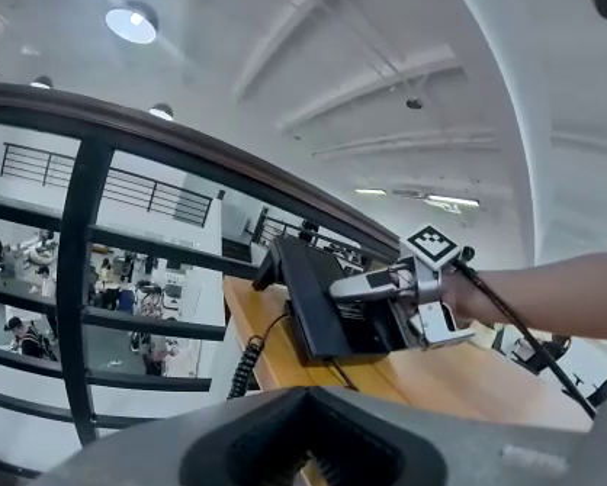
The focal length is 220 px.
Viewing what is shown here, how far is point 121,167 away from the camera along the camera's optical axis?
4.12 meters

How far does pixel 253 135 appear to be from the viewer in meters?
5.47

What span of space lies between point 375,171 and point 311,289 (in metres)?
6.24

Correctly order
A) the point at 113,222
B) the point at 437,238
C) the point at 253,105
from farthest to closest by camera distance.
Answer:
the point at 253,105 → the point at 113,222 → the point at 437,238

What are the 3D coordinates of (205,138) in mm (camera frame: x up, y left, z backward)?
(186, 167, -352)

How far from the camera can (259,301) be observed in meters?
0.30

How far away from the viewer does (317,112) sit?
4.24 meters

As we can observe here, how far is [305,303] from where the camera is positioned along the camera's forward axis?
231mm

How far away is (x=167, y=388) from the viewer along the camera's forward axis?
0.44m

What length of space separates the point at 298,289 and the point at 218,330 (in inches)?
15.22

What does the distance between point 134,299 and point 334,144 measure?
610.9 centimetres

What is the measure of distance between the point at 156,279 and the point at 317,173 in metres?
5.53

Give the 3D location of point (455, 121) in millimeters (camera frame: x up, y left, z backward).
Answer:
(1962, -2338, -2905)

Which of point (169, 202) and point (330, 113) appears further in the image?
point (169, 202)

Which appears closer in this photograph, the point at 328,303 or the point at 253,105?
the point at 328,303

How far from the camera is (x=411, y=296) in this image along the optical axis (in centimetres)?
25.9

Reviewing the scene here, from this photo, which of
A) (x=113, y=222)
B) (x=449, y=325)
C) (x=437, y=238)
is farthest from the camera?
(x=113, y=222)

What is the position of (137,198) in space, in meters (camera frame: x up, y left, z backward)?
(1.203, 3.987, -4.572)

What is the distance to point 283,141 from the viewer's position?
5948 mm

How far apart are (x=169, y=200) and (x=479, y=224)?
25.084 feet

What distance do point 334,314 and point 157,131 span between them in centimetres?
38.8

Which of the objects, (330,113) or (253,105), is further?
(253,105)

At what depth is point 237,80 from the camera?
4.22 metres
